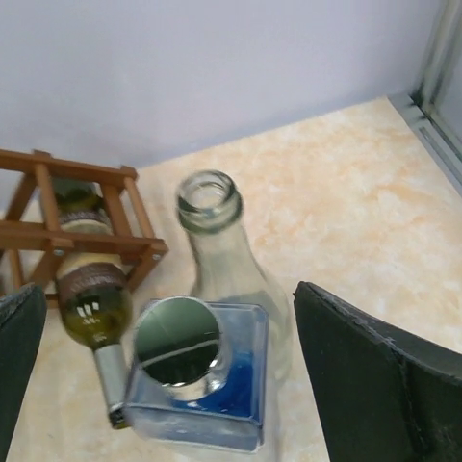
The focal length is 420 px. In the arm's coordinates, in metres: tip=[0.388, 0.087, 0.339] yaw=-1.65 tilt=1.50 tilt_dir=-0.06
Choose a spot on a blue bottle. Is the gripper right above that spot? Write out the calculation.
Blue bottle: pixel (236, 384)
Spot straight below the gripper: (250, 444)
Error right in the image: about 0.017 m, ignoring height (the point only appears left of the landing spot because of the viewpoint)
Error up in the image: about -0.021 m, ignoring height (the point only appears above the landing spot because of the viewpoint)
Image right, in the arm's axes = (cos(yaw), sin(yaw)) = (cos(-1.65), sin(-1.65)) = (-0.079, -0.997)
Image up, in the arm's axes = (-sin(yaw), cos(yaw)) = (0.997, -0.079)
Move = error right * image right + error up * image up = 0.017 * (-0.079, -0.997) + (-0.021) * (0.997, -0.079) = (-0.022, -0.015) m
Goal = tip + move = (0.388, 0.087) + (-0.022, -0.015) = (0.366, 0.072) m
Length of the move = sqrt((-0.022)^2 + (-0.015)^2) = 0.027 m
Lined up (within 0.02 m)? 0.027 >= 0.02, so no
